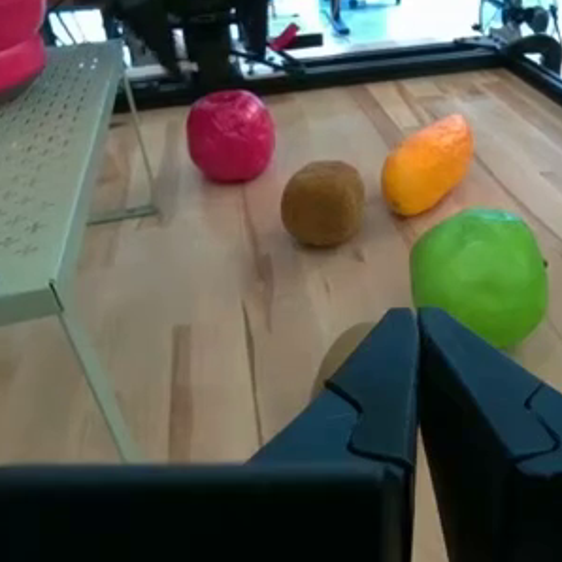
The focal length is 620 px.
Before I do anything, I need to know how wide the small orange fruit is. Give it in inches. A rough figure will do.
2

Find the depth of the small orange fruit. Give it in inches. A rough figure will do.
18

